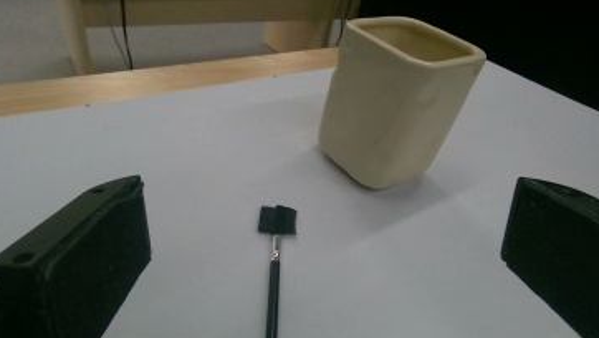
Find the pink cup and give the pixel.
I don't see any pink cup in this image.
